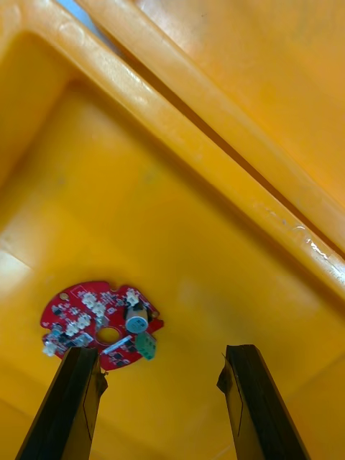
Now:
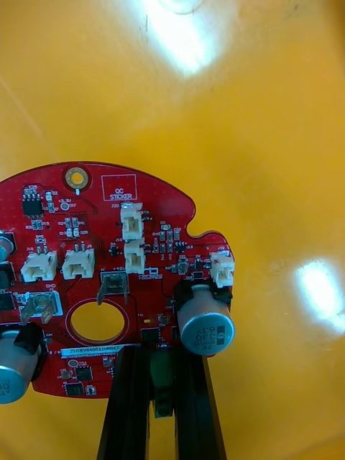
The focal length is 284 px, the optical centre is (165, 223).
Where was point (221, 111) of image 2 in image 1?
[130, 237]
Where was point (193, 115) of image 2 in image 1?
[117, 243]
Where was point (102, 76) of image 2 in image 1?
[64, 241]
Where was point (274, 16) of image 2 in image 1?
[137, 185]
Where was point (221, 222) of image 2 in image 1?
[155, 290]
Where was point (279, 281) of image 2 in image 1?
[205, 311]
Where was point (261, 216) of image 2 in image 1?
[176, 280]
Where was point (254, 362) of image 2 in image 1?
[213, 361]
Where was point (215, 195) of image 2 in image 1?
[145, 277]
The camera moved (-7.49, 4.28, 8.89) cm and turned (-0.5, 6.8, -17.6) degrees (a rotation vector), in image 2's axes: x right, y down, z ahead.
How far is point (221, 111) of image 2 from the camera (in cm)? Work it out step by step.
Match in image 1: (130, 237)
Lens distortion: small
With the camera's turn undone = (130, 237) rotated by (0.5, -6.8, 17.6) degrees = (93, 218)
Disparity in x = 93 - 221 = -128 px
Pixels from centre = 93 - 165 = -72 px
Depth = (focal length * move right - pixels from centre * move ahead) / disparity = (284 * (-7.49) - (-72) * 8.89) / (-128) = (-2127.16 - (-640.08)) / (-128) = -1487.08 / (-128) = 11.6 cm
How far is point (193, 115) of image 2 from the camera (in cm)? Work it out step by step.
Match in image 1: (117, 243)
Lens distortion: small
With the camera's turn undone = (117, 243) rotated by (0.5, -6.8, 17.6) degrees = (78, 220)
Disparity in x = 78 - 193 = -115 px
Pixels from centre = 78 - 165 = -87 px
Depth = (focal length * move right - pixels from centre * move ahead) / disparity = (284 * (-7.49) - (-87) * 8.89) / (-115) = (-2127.16 - (-773.43)) / (-115) = -1353.73 / (-115) = 11.8 cm
